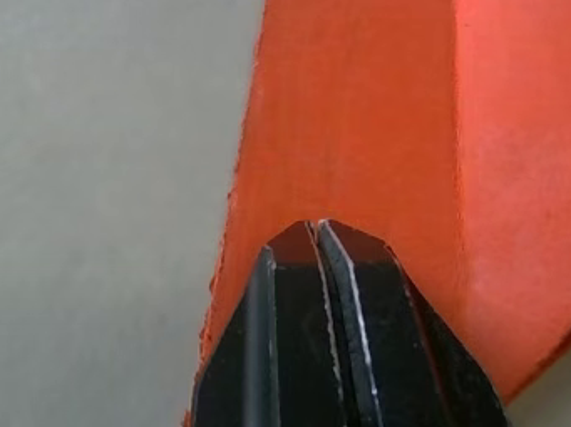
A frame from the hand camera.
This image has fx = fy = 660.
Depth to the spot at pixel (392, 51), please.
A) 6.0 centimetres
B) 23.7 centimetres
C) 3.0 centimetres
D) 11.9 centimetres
D)
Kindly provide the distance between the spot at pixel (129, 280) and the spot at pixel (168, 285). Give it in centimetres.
0.6 centimetres
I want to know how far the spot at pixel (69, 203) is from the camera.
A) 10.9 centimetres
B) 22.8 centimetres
A)
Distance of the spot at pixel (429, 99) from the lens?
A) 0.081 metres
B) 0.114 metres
B)
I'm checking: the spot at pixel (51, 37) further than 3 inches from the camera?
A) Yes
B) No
A)
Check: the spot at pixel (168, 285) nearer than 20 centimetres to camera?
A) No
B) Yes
B)
